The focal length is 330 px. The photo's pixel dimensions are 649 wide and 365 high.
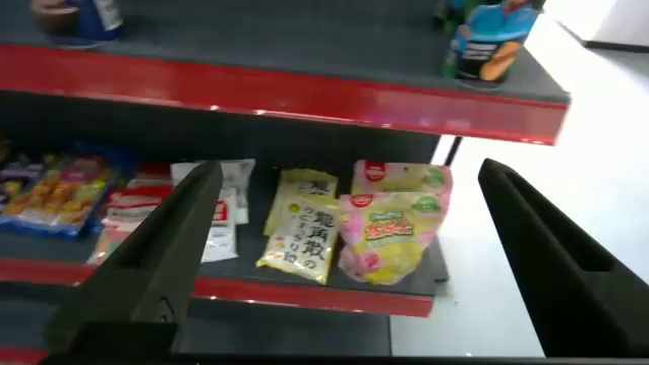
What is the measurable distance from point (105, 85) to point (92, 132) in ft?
1.866

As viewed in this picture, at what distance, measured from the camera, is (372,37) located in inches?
15.02

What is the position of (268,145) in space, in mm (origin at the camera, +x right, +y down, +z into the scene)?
(-129, -84, 776)

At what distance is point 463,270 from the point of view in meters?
1.353

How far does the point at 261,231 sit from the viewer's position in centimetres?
69.3

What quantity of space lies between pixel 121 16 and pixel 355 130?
471mm

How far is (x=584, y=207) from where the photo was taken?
66.98 inches

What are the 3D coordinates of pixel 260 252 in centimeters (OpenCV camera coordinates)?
(-12.3, 13.8, 65.6)

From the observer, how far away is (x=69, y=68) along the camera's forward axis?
12.12 inches

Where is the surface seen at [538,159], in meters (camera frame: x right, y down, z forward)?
(1.207, -0.131, 1.878)

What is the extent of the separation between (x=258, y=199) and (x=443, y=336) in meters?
0.884

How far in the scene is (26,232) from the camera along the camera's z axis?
25.34 inches

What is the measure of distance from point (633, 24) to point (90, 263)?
389.1 centimetres

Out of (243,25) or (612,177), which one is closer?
(243,25)

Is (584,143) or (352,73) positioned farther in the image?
(584,143)

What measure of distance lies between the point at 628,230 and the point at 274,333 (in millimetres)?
1788

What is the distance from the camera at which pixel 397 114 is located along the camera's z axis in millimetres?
314

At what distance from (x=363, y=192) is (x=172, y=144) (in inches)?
20.18

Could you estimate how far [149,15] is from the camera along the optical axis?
0.388m

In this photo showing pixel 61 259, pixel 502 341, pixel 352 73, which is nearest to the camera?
pixel 352 73

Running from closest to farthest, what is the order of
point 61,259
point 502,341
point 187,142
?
point 61,259 → point 187,142 → point 502,341

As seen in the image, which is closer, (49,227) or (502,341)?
(49,227)

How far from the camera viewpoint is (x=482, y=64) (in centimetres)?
29.5
